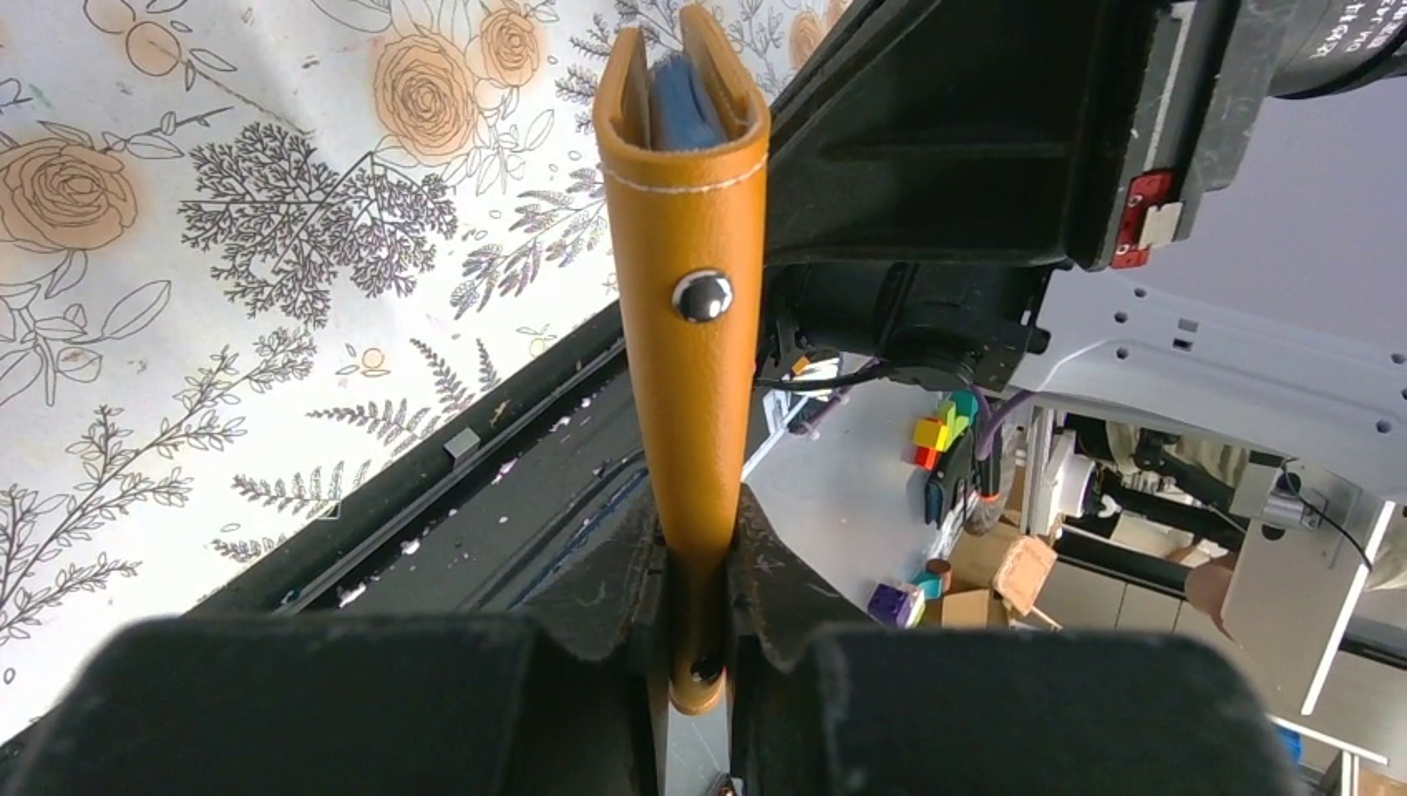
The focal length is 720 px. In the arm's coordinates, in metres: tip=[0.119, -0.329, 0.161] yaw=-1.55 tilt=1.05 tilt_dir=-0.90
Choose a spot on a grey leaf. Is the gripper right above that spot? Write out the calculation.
Grey leaf: at (138, 307)
Where the gripper would land: (324, 377)
Gap right in the image ≈ -0.045 m
Gap up in the image ≈ 0.030 m
Image right, in the arm's axes = (cos(yaw), sin(yaw)) = (cos(-1.55), sin(-1.55)) = (0.021, -1.000)
Image up, in the arm's axes = (-sin(yaw), cos(yaw)) = (1.000, 0.021)
Move = gap right * image right + gap up * image up = -0.045 * (0.021, -1.000) + 0.030 * (1.000, 0.021) = (0.029, 0.046) m
Goal = tip + move = (0.119, -0.329) + (0.029, 0.046) = (0.148, -0.283) m
Distance to move = sqrt(0.029^2 + 0.046^2) = 0.054 m
Lined up (within 0.02 m)? 0.054 >= 0.02, so no
